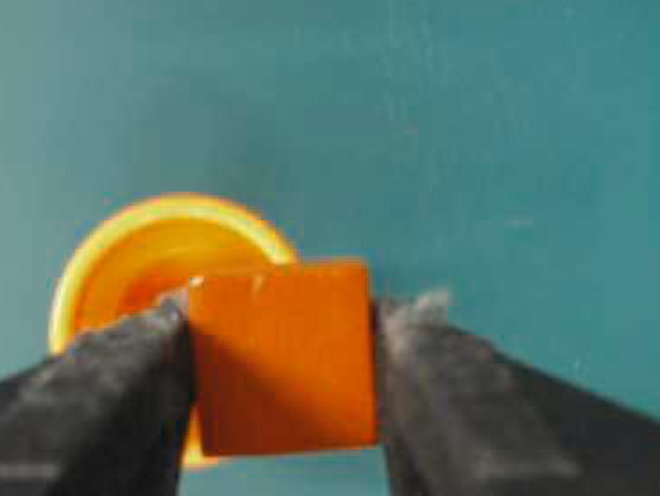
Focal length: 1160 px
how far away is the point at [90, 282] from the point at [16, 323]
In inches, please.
about 2.4 inches
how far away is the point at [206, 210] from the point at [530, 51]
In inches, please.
about 4.9 inches
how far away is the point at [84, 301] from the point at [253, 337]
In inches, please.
about 5.4 inches
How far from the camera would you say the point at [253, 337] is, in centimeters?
about 14.7 centimeters
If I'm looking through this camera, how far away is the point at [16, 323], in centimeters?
about 32.4 centimeters
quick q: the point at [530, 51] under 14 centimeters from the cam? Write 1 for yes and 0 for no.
0
